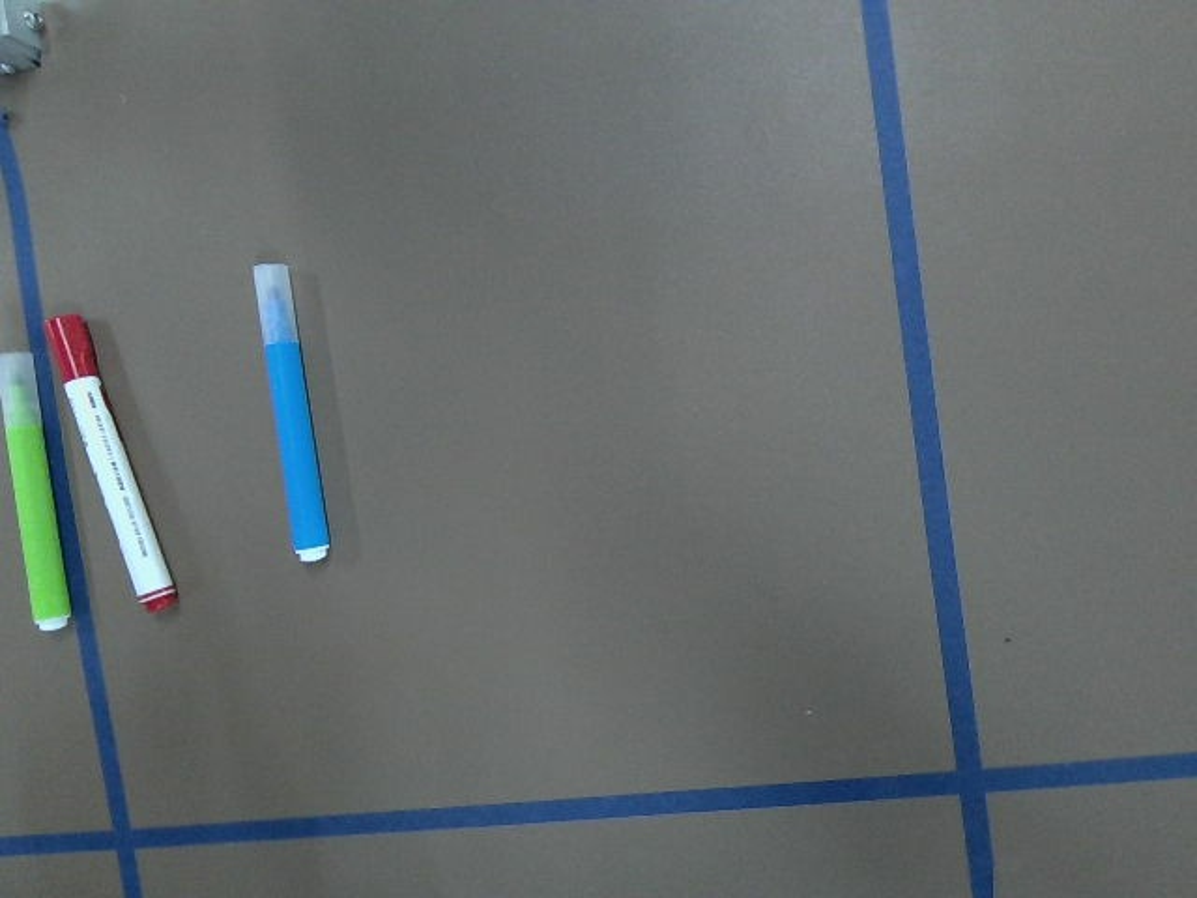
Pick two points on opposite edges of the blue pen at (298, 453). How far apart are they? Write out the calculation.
Actual size ≈ 13.3 cm
Edges: (270, 264), (314, 561)
Size in the image = √((314 − 270)² + (561 − 264)²) = 300 px
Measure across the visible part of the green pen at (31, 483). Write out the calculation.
Actual size ≈ 13.5 cm
Edges: (11, 351), (54, 629)
Size in the image = √((54 − 11)² + (629 − 351)²) = 281 px
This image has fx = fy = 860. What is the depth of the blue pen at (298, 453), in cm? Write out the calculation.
Depth = focal length × actual size / size in the image = 860 × 13.3 / 300 = 38.1 cm
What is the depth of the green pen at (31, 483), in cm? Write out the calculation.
Depth = focal length × actual size / size in the image = 860 × 13.5 / 281 = 41.3 cm
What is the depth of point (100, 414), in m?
0.402
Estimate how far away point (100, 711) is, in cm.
42.0
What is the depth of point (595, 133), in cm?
36.7
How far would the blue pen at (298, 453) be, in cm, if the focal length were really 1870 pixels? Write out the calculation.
Depth = focal length × actual size / size in the image = 1870 × 13.3 / 300 = 82.9 cm
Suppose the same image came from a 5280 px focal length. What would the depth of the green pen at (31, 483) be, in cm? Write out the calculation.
Depth = focal length × actual size / size in the image = 5280 × 13.5 / 281 = 253.7 cm
